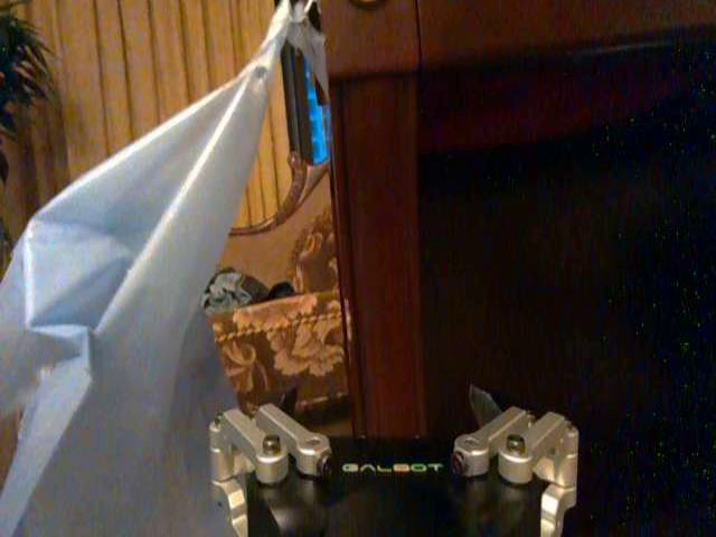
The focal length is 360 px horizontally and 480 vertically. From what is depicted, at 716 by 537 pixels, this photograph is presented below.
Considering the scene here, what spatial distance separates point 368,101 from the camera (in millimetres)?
274

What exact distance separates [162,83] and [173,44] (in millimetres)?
205

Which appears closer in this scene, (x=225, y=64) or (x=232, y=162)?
(x=232, y=162)

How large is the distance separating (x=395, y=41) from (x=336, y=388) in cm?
78.6

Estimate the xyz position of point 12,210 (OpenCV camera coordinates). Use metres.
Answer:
(-2.212, -0.314, 2.278)

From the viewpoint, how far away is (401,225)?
0.307 m

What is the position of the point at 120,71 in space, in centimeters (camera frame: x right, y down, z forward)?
(-157.6, -100.4, 233.8)

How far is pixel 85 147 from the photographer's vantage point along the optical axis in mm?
2313

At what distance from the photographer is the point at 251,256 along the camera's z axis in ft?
6.042

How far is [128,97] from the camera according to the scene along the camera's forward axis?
7.696 ft

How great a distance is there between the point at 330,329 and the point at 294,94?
77.89 inches

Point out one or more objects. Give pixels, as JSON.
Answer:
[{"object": "bag", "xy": [147, 302]}]

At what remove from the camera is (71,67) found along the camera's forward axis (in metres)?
2.296

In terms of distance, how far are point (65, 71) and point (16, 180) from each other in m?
0.604

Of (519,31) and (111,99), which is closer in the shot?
(519,31)

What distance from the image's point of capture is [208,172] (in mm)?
275

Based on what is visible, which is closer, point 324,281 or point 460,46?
point 460,46

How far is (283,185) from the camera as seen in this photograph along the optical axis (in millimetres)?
2433
